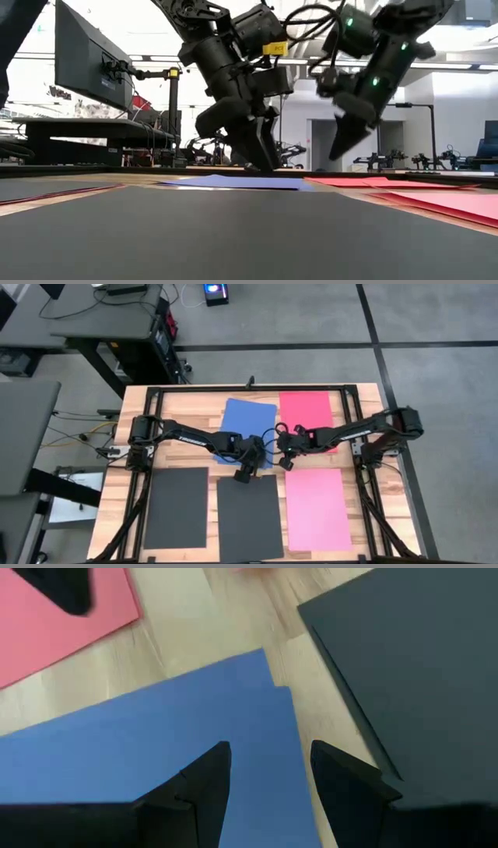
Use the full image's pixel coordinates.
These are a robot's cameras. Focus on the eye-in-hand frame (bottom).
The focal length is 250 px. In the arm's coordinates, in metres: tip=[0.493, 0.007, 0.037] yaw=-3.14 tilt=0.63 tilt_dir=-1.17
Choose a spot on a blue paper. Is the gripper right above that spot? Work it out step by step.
Blue paper: pixel (156, 739)
Spot straight below the gripper: (283, 756)
Offset right in the picture ≈ -0.074 m
Offset up in the picture ≈ 0.010 m
Picture right, in the arm's axes = (cos(yaw), sin(yaw)) = (cos(-3.14), sin(-3.14)) = (-1.000, -0.002)
Picture up, in the arm's axes = (-sin(yaw), cos(yaw)) = (0.002, -1.000)
Move = offset right * picture right + offset up * picture up = -0.074 * (-1.000, -0.002) + 0.010 * (0.002, -1.000) = (0.074, -0.010) m
New position = tip + move = (0.493, 0.007) + (0.074, -0.010) = (0.567, -0.003) m
Length of the move = sqrt(0.074^2 + (-0.010)^2) = 0.075 m
Lined up (within 0.02 m)? 0.075 >= 0.02, so no
